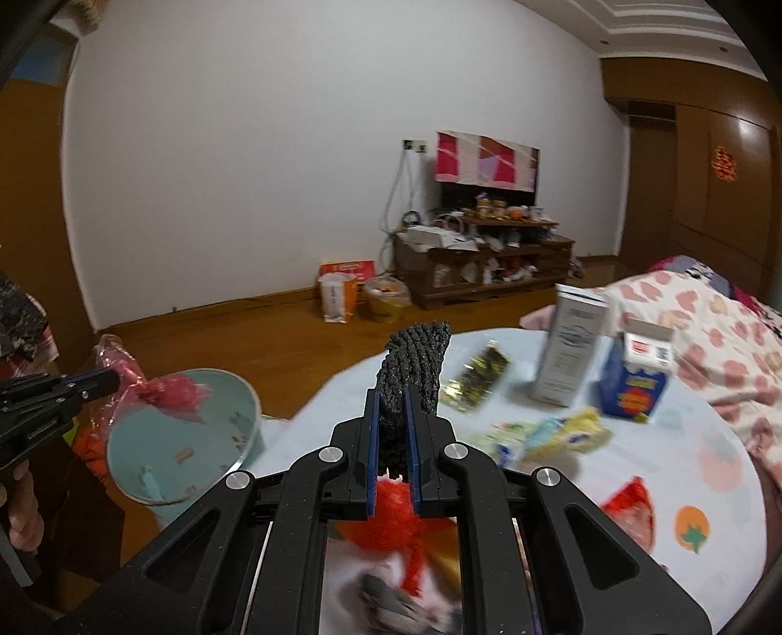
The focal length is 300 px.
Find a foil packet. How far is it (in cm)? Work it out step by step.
Location: (476, 384)
Edge pixels: (463, 366), (489, 395)
Apparent size = sqrt((489 - 463)^2 + (395 - 366)^2) = 39 px
Actual size: about 4.4 cm
Distance from the camera = focal length * actual size / apparent size = 300 * 4.4 / 39 = 33.8 cm
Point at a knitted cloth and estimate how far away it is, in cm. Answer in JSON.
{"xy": [416, 356], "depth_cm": 14.1}
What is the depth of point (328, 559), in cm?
16.0
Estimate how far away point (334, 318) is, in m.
1.746
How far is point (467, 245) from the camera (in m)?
1.741
